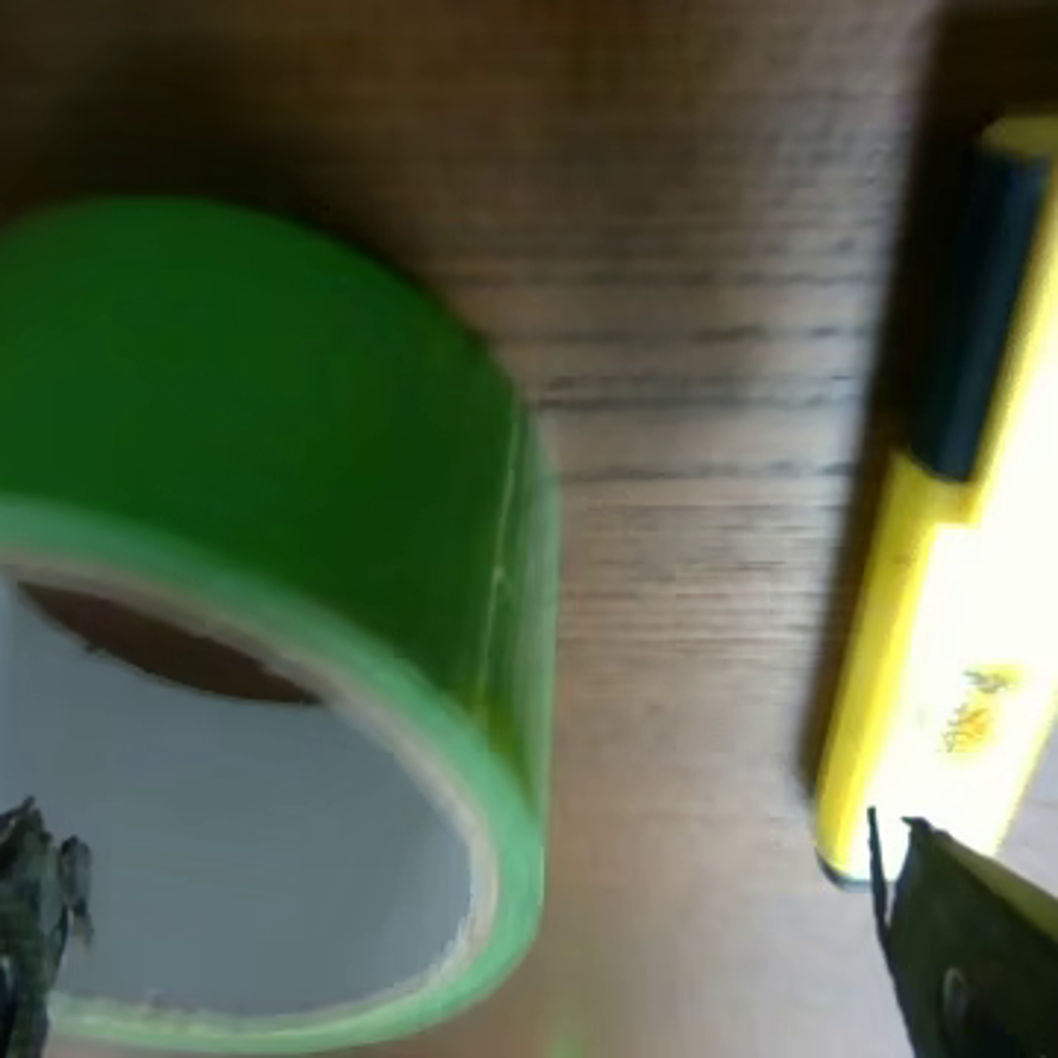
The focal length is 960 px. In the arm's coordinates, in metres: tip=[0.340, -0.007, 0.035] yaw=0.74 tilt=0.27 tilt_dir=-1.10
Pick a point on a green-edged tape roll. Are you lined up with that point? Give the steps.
Green-edged tape roll: pixel (171, 421)
Going straight down, the gripper lands at: (477, 876)
Error right in the picture ≈ -0.023 m
Error up in the picture ≈ 0.048 m
Picture right, in the arm's axes = (cos(yaw), sin(yaw)) = (cos(0.74), sin(0.74)) = (0.738, 0.674)
Picture up, in the arm's axes = (-sin(yaw), cos(yaw)) = (-0.674, 0.738)
Move = error right × picture right + error up × picture up = -0.023 × (0.738, 0.674) + 0.048 × (-0.674, 0.738) = (-0.049, 0.020) m
Goal = tip + move = (0.340, -0.007) + (-0.049, 0.020) = (0.291, 0.013) m
Distance to move = √((-0.049)² + 0.020²) = 0.053 m
Lined up (within 0.02 m)? 0.053 ≥ 0.02, so no
